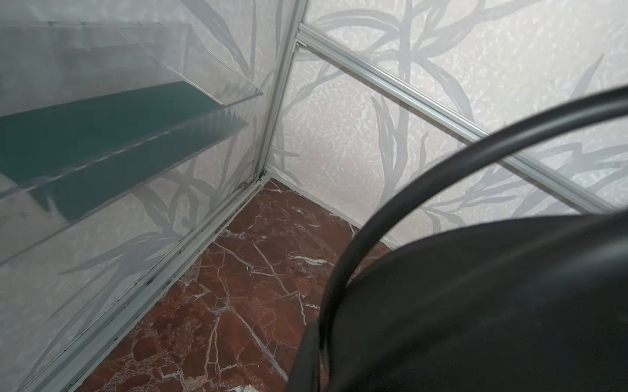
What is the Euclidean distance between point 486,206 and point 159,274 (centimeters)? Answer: 79.1 cm or so.
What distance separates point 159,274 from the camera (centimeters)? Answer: 53.1 cm.
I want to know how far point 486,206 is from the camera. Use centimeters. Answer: It's about 64.9 cm away.
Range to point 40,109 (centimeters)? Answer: It's roughly 24.3 cm from the lens.
